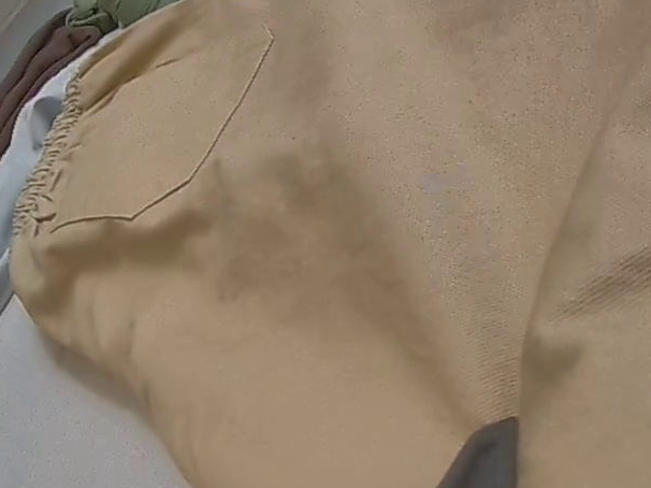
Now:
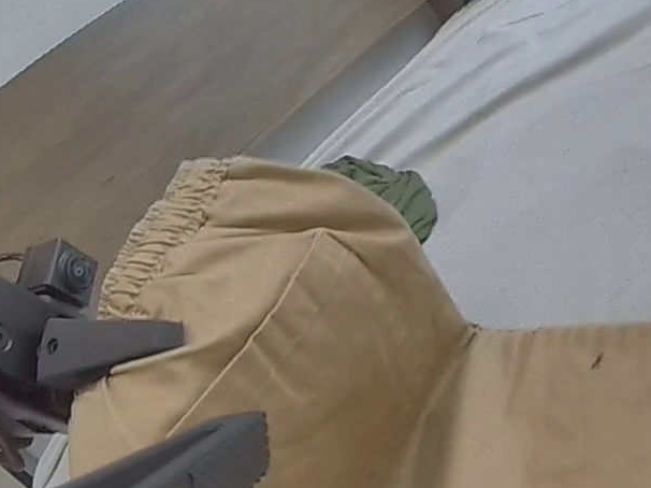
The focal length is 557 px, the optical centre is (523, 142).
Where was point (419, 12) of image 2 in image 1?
out of view
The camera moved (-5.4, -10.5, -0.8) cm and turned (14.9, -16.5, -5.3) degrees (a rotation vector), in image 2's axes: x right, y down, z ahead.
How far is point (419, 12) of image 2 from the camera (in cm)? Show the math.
In image 1: out of view, so can't triangulate
Depth by eye ≈ 146.4 cm
